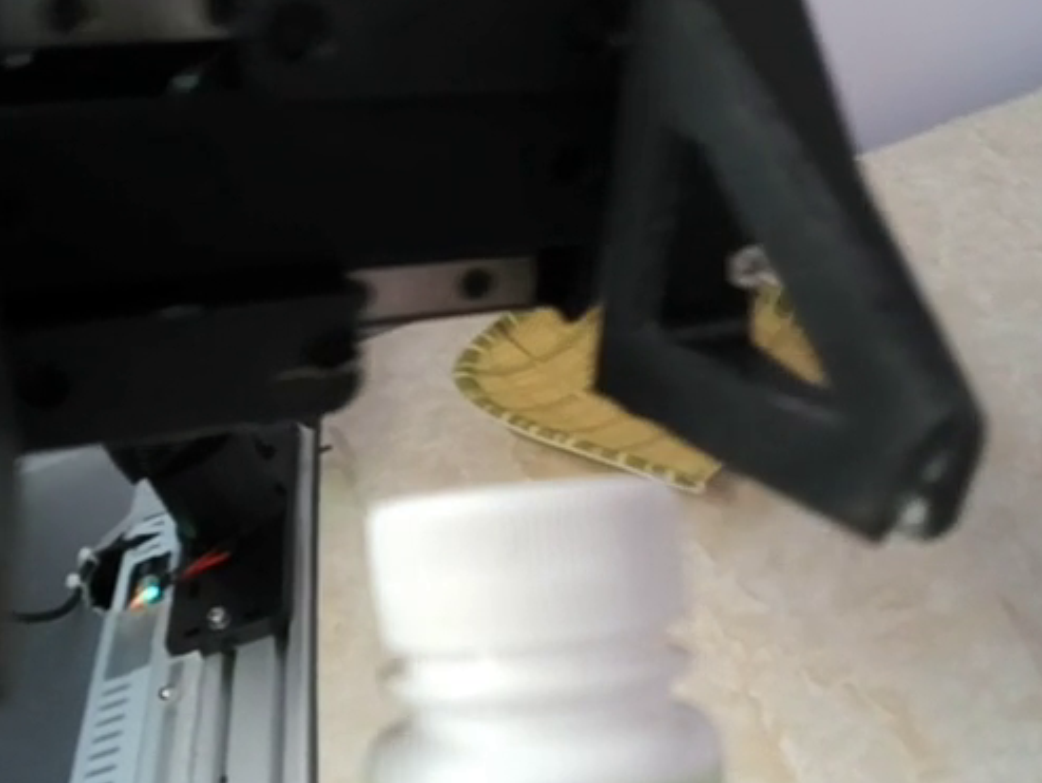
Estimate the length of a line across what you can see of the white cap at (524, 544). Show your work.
Physical size: about 1.2 cm
Endpoints: (518, 485), (535, 647)
Size in the image = sqrt((535 - 518)^2 + (647 - 485)^2) = 163 px
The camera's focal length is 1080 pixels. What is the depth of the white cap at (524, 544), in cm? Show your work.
Depth = focal length * physical size / size in the image = 1080 * 1.2 / 163 = 8.0 cm
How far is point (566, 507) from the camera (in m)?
0.076
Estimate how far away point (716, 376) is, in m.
0.132
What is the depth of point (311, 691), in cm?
48.9
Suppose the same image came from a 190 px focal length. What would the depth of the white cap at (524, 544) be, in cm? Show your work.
Depth = focal length * physical size / size in the image = 190 * 1.2 / 163 = 1.4 cm
